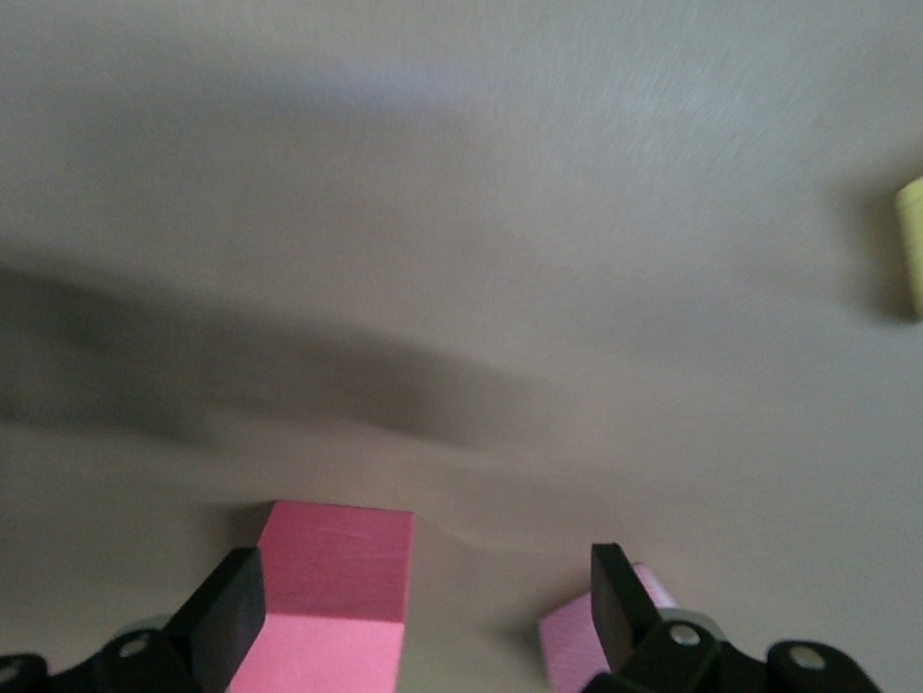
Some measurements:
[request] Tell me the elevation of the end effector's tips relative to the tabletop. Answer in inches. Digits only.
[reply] 2.5
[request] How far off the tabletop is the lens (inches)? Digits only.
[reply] 7.5
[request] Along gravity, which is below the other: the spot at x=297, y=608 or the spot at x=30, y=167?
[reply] spot at x=30, y=167
